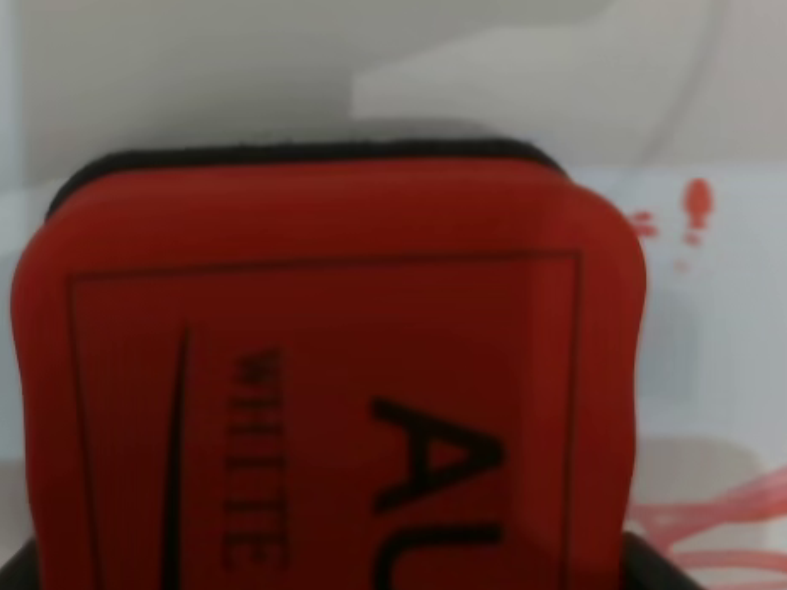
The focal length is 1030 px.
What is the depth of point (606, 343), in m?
0.084
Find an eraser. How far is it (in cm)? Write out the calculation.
Position in the image: (328, 467)
Edges: (26, 438), (635, 438)
Apparent size = 635 - 26 = 609 px
True size ≈ 5.1 cm
Distance from the camera = focal length · true size / apparent size = 1030 · 5.1 / 609 = 8.6 cm
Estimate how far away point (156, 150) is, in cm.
10.3
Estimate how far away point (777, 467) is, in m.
0.117
